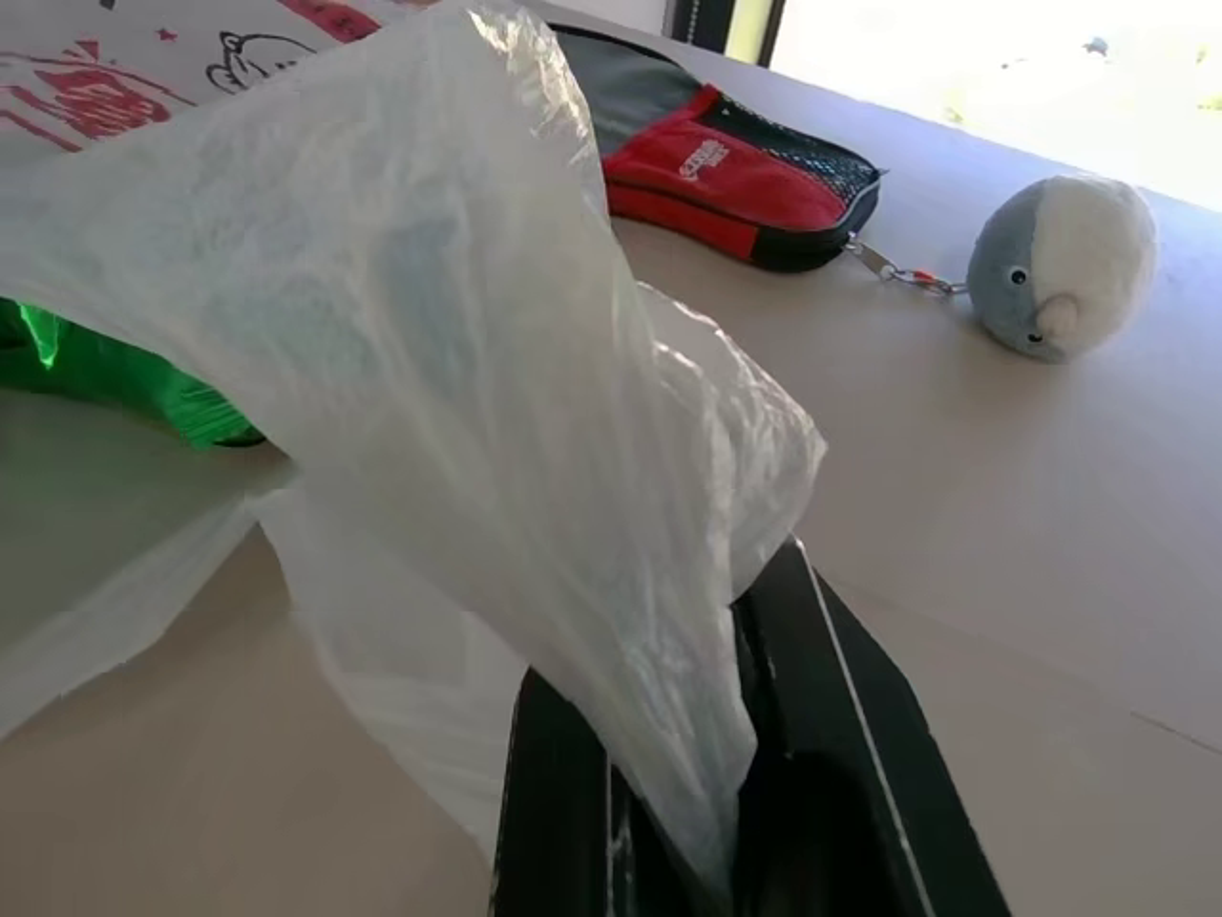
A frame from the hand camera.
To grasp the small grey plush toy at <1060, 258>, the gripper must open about 6.9cm.
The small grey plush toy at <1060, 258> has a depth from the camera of 31.4cm.
